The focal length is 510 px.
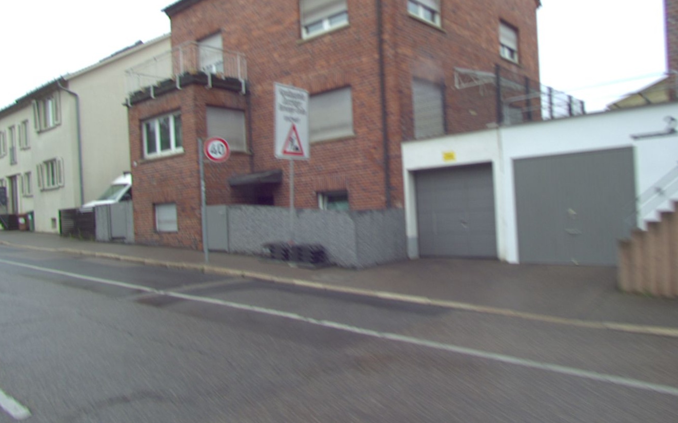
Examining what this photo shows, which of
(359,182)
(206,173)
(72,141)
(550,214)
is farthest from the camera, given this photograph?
(72,141)

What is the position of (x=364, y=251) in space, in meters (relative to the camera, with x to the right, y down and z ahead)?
(0.56, 0.83, 11.15)

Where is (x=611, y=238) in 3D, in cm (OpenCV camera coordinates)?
(505, 48, 950)

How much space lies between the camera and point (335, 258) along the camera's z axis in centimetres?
1131

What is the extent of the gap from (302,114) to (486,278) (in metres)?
5.47

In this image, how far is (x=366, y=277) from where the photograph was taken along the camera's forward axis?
10.1 meters

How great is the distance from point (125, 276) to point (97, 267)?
6.49 feet

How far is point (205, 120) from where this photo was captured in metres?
14.9

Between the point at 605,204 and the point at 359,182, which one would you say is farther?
the point at 359,182

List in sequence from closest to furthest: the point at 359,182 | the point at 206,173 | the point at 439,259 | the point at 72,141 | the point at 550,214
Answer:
the point at 550,214 → the point at 439,259 → the point at 359,182 → the point at 206,173 → the point at 72,141

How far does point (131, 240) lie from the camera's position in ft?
56.8

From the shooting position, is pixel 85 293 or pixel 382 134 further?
pixel 85 293

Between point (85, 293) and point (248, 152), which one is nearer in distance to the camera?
point (248, 152)

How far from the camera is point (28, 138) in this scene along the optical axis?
2838 cm

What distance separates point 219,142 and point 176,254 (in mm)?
3646

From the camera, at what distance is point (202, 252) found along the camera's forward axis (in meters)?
14.4

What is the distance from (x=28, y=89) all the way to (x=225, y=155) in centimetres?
1786

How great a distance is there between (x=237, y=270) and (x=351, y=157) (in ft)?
14.2

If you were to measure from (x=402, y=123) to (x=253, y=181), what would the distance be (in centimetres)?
475

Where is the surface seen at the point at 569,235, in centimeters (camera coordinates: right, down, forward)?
(450, 45, 1002)

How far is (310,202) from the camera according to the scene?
1449 centimetres

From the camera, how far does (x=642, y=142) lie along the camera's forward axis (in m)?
9.06

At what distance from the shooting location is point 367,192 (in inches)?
517
